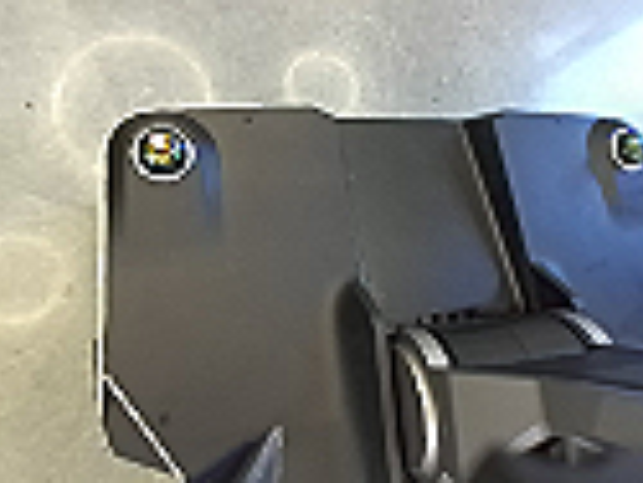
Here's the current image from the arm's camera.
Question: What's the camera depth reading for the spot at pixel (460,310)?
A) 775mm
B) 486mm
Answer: B

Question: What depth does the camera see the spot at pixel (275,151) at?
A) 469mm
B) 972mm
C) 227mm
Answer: A

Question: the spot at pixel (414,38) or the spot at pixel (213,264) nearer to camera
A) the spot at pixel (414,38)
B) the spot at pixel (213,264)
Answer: B

